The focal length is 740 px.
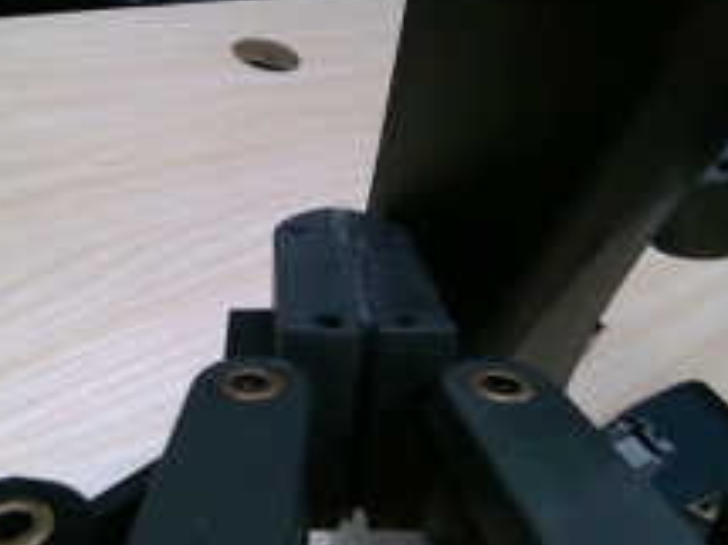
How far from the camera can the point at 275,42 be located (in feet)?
1.770

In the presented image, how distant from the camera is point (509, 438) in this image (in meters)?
0.070

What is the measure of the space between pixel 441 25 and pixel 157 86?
0.395 m

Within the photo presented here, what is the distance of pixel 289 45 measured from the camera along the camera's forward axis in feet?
1.769

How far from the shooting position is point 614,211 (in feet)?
0.276

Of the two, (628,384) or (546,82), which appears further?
(628,384)

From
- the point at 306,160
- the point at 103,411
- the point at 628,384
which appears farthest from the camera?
the point at 306,160

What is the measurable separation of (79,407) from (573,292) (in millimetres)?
225

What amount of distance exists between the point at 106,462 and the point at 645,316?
29.5cm

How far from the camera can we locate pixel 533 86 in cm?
8.4

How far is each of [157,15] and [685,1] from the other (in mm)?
509

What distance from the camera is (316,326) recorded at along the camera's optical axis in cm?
8.3

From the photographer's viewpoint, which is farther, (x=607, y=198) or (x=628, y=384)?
(x=628, y=384)

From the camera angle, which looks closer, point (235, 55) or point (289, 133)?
point (289, 133)

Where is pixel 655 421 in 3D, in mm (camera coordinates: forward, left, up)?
(332, -124, -64)

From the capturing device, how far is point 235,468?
0.062 m

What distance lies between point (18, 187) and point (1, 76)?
0.347 ft

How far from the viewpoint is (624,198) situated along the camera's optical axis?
0.272 feet

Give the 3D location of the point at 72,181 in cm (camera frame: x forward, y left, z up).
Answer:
(36.1, 14.9, 4.7)

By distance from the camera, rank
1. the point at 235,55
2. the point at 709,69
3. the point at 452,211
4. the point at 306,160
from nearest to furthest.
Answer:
the point at 709,69, the point at 452,211, the point at 306,160, the point at 235,55

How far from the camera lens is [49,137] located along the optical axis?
381mm

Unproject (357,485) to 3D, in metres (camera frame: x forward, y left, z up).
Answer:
(0.092, 0.001, -0.027)

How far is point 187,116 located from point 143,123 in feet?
0.097
